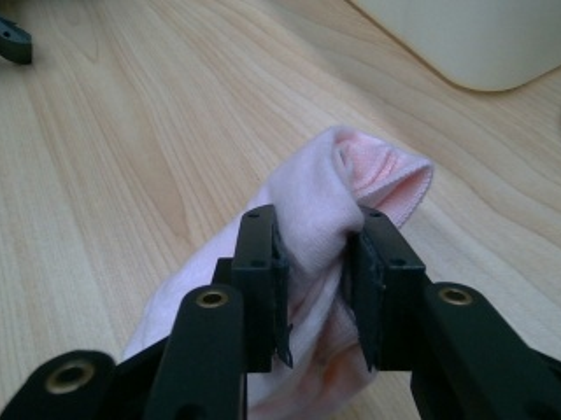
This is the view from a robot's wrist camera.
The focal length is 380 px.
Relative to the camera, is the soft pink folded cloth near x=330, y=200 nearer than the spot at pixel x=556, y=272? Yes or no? yes
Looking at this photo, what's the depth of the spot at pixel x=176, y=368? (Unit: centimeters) 5.2 cm
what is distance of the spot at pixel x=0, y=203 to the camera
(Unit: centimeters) 17.7 cm
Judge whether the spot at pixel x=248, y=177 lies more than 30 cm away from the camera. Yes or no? no
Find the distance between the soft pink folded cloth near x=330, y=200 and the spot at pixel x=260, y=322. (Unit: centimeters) 3.1 cm
